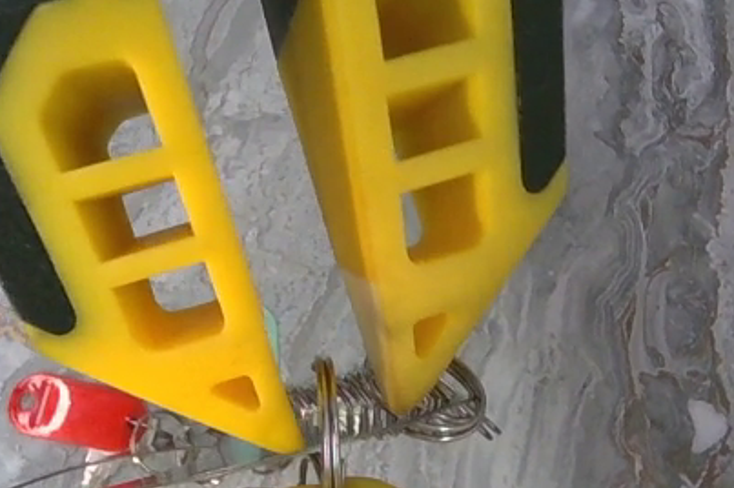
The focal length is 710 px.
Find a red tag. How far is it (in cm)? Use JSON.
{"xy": [64, 410], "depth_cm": 23.7}
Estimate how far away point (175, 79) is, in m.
0.072
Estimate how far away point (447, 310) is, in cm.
9.0
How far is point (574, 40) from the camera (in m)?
0.339
